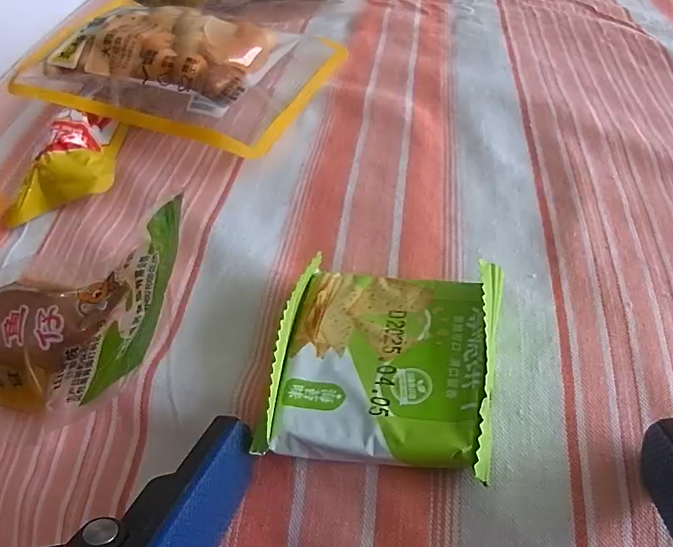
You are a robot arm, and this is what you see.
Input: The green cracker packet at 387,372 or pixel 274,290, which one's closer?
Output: The green cracker packet at 387,372
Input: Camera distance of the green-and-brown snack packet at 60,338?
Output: 0.132 meters
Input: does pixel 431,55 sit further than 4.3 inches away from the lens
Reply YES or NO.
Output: YES
